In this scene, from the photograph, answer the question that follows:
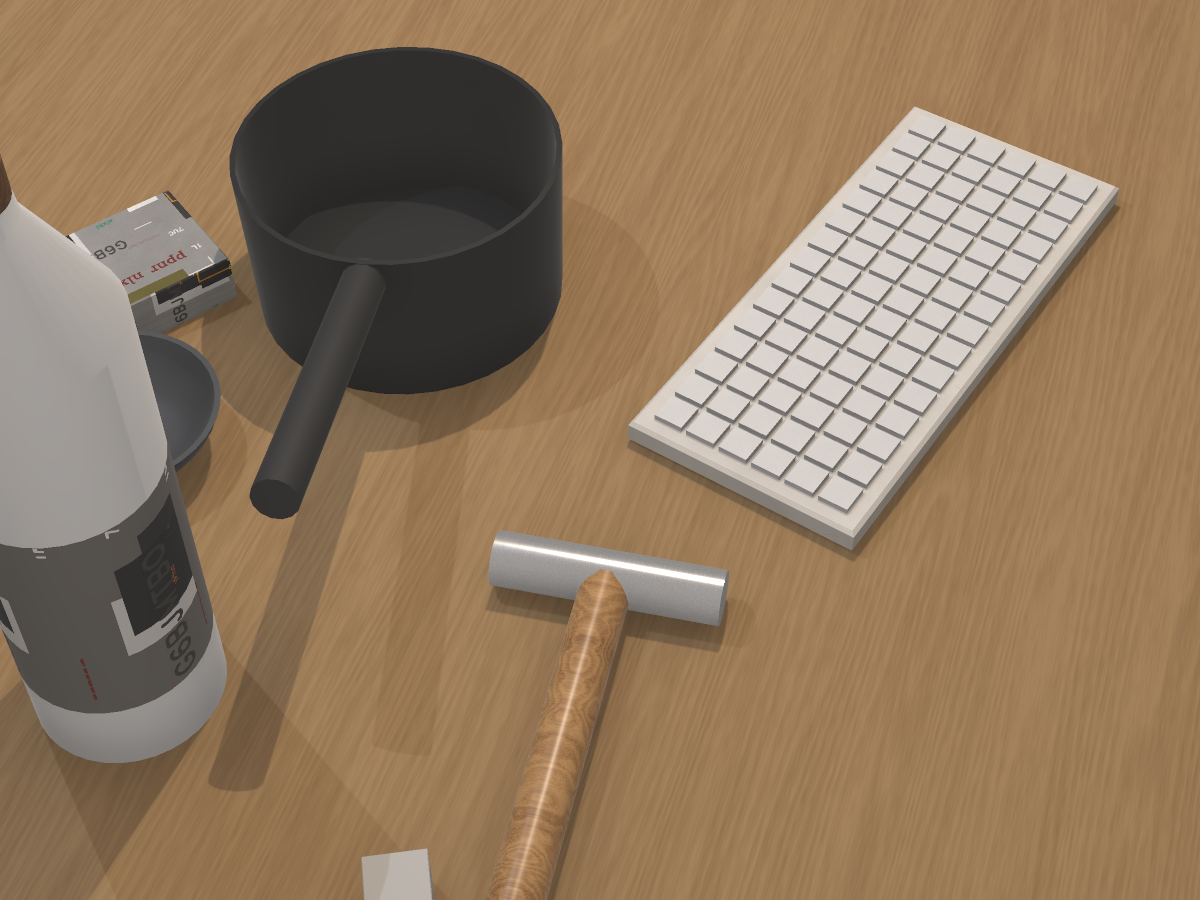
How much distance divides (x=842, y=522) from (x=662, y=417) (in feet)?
0.35

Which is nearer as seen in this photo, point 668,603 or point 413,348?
point 668,603

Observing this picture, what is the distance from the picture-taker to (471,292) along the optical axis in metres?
0.98

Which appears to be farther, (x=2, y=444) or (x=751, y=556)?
(x=751, y=556)

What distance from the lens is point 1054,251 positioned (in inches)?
41.94

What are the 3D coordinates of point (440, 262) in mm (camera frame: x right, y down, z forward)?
(-77, -91, 952)

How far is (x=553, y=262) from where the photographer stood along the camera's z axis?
102.6cm

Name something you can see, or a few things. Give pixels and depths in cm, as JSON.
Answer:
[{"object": "pot", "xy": [390, 196], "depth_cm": 111.6}, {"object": "keyboard", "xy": [874, 325], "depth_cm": 102.6}]

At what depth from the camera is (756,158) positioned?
3.740 feet

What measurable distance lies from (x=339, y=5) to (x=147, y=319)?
303 millimetres

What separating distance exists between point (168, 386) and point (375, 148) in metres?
0.19

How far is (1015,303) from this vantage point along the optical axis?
3.410 feet

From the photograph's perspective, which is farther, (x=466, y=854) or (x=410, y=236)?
(x=410, y=236)

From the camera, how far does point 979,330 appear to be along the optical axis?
1023mm

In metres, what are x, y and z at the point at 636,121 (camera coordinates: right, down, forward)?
(0.022, -0.195, 1.163)

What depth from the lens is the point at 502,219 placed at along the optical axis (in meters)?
1.10

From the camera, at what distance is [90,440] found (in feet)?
2.39

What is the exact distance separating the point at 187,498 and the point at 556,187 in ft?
0.79
